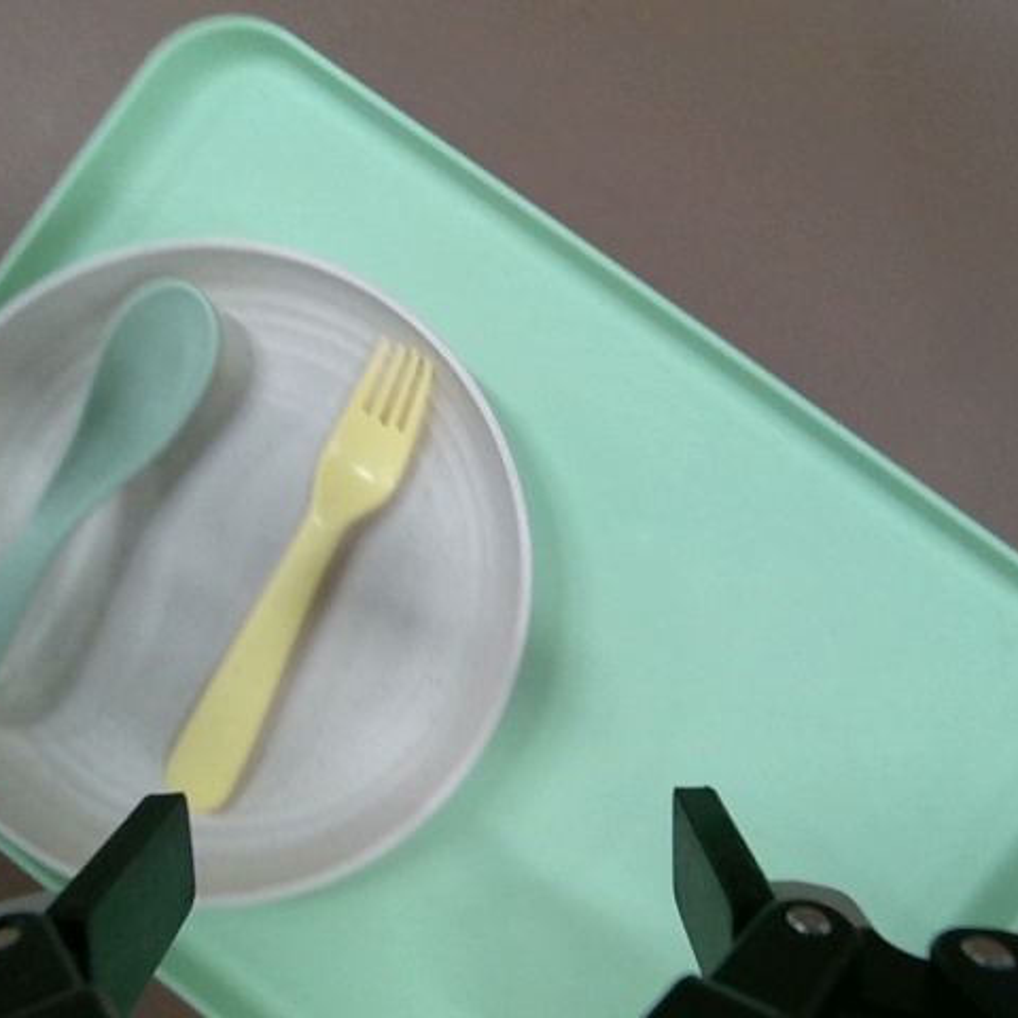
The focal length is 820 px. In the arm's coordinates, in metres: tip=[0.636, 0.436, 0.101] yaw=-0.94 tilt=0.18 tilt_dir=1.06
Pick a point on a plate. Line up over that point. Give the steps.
Plate: at (401, 673)
Spot straight below the gripper: (471, 723)
Error right in the picture ≈ -0.024 m
Error up in the picture ≈ 0.014 m
Picture right, in the arm's axes = (cos(yaw), sin(yaw)) = (cos(-0.94), sin(-0.94)) = (0.590, -0.808)
Picture up, in the arm's axes = (-sin(yaw), cos(yaw)) = (0.808, 0.590)
Move = error right × picture right + error up × picture up = -0.024 × (0.590, -0.808) + 0.014 × (0.808, 0.590) = (-0.003, 0.028) m
Goal = tip + move = (0.636, 0.436) + (-0.003, 0.028) = (0.633, 0.464) m
Distance to move = √((-0.003)² + 0.028²) = 0.028 m
Lined up before moving (within 0.02 m)? 0.028 ≥ 0.02, so no
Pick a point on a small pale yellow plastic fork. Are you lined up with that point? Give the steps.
Small pale yellow plastic fork: at (367, 450)
Spot straight below the gripper: (471, 723)
Error right in the picture ≈ -0.032 m
Error up in the picture ≈ 0.083 m
Picture right, in the arm's axes = (cos(yaw), sin(yaw)) = (cos(-0.94), sin(-0.94)) = (0.590, -0.808)
Picture up, in the arm's axes = (-sin(yaw), cos(yaw)) = (0.808, 0.590)
Move = error right × picture right + error up × picture up = -0.032 × (0.590, -0.808) + 0.083 × (0.808, 0.590) = (0.048, 0.075) m
Goal = tip + move = (0.636, 0.436) + (0.048, 0.075) = (0.684, 0.511) m
Distance to move = √(0.048² + 0.075²) = 0.089 m
Lined up (within 0.02 m)? 0.089 ≥ 0.02, so no
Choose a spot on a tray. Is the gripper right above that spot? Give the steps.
Tray: at (773, 624)
Spot straight below the gripper: (471, 723)
Error right in the picture ≈ 0.094 m
Error up in the picture ≈ 0.028 m
Picture right, in the arm's axes = (cos(yaw), sin(yaw)) = (cos(-0.94), sin(-0.94)) = (0.590, -0.808)
Picture up, in the arm's axes = (-sin(yaw), cos(yaw)) = (0.808, 0.590)
Move = error right × picture right + error up × picture up = 0.094 × (0.590, -0.808) + 0.028 × (0.808, 0.590) = (0.078, -0.059) m
Goal = tip + move = (0.636, 0.436) + (0.078, -0.059) = (0.714, 0.377) m
Distance to move = √(0.078² + (-0.059)²) = 0.098 m
Lined up (within 0.02 m)? 0.098 ≥ 0.02, so no
